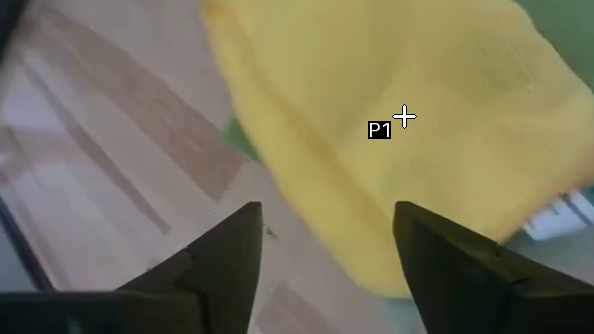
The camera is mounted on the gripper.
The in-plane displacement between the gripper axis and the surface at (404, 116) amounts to 43 mm right and 10 mm up.
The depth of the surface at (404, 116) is 173 mm.
